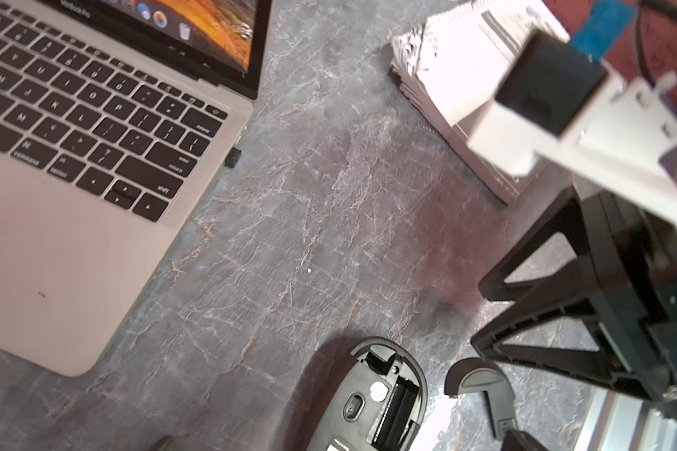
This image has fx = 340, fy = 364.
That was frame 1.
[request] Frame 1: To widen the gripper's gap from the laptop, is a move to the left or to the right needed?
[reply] Right.
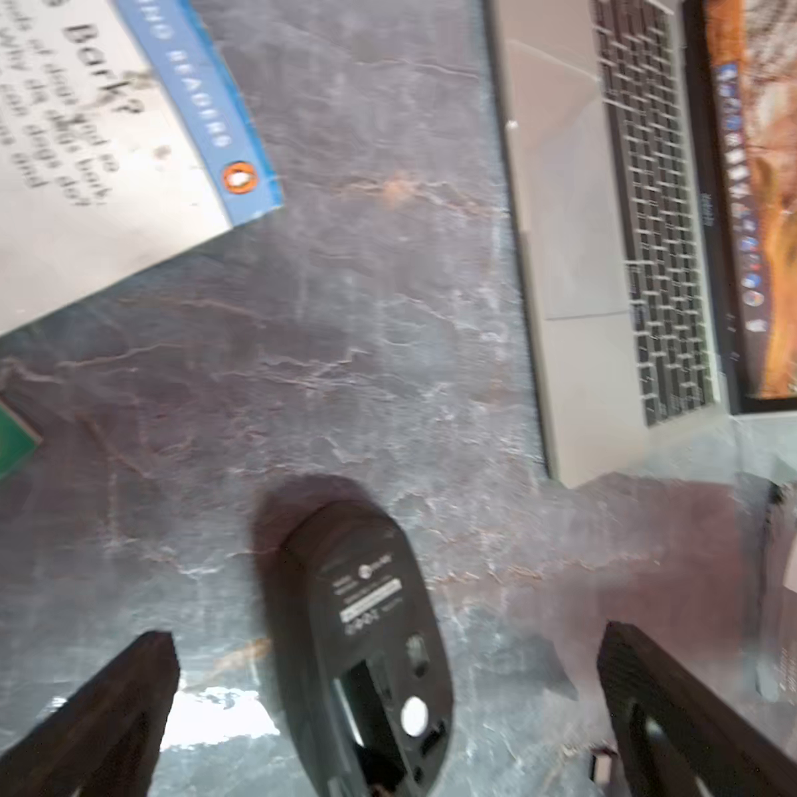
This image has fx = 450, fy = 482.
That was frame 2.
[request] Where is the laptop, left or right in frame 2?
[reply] Right.
